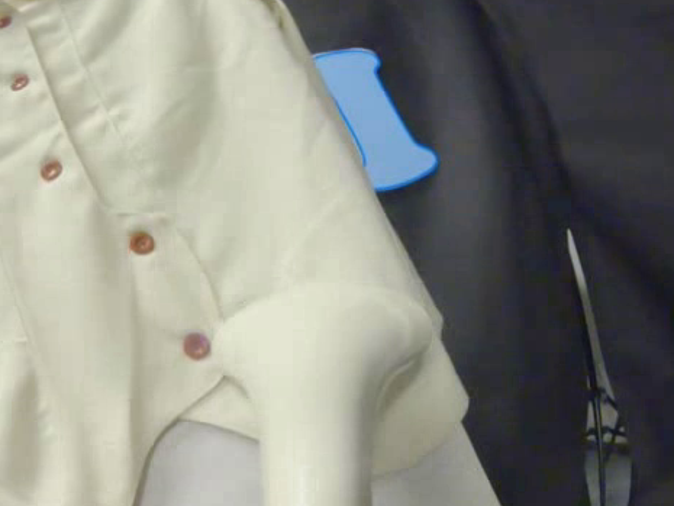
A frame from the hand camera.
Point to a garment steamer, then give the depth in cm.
(316, 458), 13 cm
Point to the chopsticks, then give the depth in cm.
not visible
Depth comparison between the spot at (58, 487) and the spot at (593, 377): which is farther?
the spot at (593, 377)
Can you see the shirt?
yes
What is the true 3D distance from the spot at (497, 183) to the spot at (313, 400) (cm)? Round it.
73 cm
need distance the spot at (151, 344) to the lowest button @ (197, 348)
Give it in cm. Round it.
3 cm
